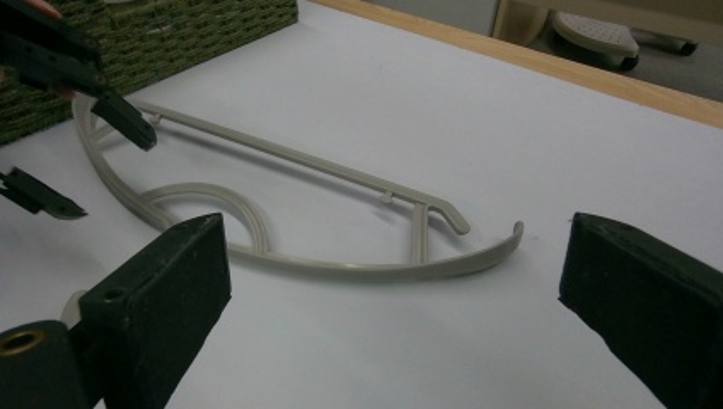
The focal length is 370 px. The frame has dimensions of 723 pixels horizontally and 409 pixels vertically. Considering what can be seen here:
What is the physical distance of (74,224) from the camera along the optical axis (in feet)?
0.890

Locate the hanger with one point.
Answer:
(341,263)

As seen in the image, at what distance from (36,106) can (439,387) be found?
1.358 feet

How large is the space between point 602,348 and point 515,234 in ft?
0.249

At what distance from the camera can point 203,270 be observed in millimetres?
78

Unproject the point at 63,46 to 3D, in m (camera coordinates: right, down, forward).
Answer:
(-0.173, -0.092, 0.215)

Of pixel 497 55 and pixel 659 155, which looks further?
pixel 497 55

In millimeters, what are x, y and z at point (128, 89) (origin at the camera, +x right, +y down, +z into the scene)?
(-244, -121, 387)

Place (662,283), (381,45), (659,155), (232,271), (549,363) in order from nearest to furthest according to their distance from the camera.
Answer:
(662,283) → (549,363) → (232,271) → (659,155) → (381,45)

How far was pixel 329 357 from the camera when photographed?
201 mm

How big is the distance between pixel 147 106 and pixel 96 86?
0.128 meters

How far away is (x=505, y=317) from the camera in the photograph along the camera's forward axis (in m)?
0.214

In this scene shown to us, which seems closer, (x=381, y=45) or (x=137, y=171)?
(x=137, y=171)

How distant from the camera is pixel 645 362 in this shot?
0.074 meters

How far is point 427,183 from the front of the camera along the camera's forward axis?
0.292 meters

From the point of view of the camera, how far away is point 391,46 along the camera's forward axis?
17.86 inches

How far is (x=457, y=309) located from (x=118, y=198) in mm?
263

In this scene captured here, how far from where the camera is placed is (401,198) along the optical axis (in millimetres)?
265
